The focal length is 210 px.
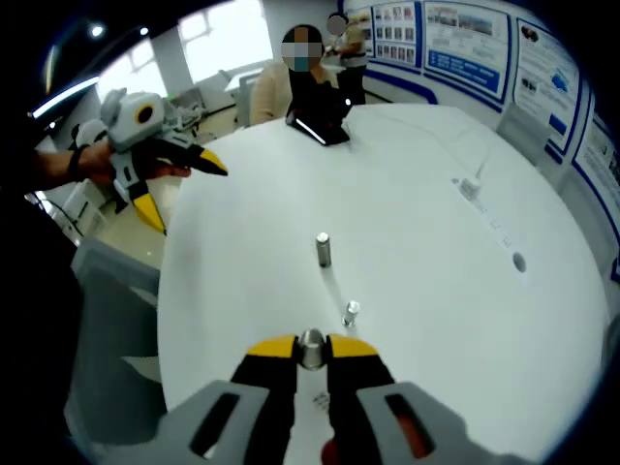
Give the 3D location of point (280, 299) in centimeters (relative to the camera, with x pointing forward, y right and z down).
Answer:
(23.8, -4.0, 7.3)

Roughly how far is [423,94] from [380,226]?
107.24 inches

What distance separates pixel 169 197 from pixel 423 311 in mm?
2408

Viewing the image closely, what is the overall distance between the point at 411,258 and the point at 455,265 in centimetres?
7.2

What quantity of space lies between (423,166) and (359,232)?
0.788 feet

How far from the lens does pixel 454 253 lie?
245mm

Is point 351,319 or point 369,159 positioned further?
point 369,159

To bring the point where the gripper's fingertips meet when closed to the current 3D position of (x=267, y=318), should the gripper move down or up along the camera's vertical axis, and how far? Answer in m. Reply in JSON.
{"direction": "down", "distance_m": 0.031}

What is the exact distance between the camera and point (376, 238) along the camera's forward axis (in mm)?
275

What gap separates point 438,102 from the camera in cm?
167.6

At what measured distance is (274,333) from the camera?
21.3 centimetres

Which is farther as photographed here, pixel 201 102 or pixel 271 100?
pixel 201 102

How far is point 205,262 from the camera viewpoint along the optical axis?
28.0 cm

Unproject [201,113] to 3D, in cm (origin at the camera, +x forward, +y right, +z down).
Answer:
(187.7, -137.5, -156.2)

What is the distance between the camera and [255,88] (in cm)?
71.4

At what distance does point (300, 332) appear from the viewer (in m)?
0.21

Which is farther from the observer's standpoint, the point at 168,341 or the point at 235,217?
the point at 235,217

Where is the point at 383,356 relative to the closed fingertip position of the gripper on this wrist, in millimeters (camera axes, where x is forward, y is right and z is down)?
(60, 72, 65)

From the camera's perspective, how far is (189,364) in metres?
0.19

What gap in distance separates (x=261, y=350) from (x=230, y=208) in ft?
1.01

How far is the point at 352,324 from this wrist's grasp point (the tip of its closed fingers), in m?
0.09

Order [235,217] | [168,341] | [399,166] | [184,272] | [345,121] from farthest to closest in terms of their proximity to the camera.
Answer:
1. [345,121]
2. [399,166]
3. [235,217]
4. [184,272]
5. [168,341]

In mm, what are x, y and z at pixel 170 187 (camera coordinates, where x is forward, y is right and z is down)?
(1905, -1670, -619)

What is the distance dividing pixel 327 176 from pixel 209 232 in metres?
0.23

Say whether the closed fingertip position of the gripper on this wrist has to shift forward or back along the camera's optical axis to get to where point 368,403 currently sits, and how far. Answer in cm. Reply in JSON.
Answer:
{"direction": "back", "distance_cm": 7.9}

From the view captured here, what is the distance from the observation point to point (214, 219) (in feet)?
1.09

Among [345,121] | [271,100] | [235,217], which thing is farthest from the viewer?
[271,100]
